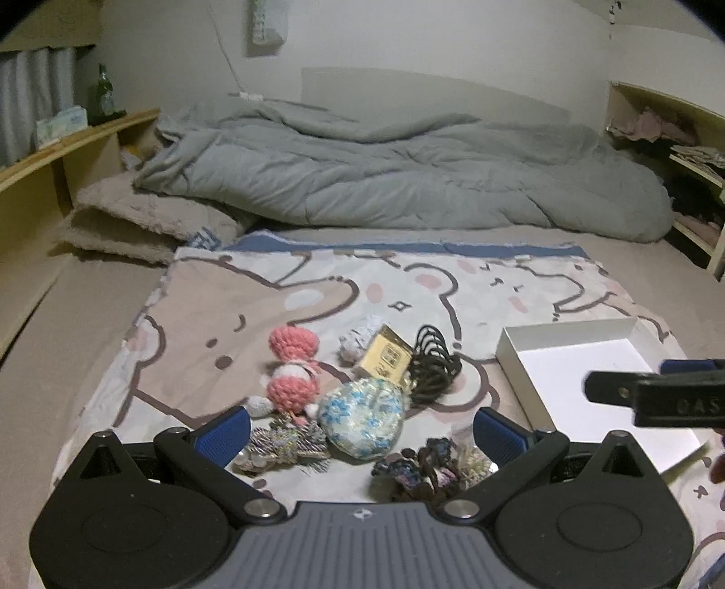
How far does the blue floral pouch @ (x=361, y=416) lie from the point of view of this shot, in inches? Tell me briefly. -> 14 inches from the camera.
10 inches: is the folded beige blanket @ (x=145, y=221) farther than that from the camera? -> Yes
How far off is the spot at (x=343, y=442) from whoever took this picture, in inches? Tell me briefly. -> Approximately 13 inches.
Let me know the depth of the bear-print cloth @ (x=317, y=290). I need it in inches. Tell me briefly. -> 22 inches, roughly.
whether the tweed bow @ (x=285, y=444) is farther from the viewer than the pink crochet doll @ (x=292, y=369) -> No
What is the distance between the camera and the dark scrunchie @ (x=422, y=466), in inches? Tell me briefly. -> Looks like 11 inches.
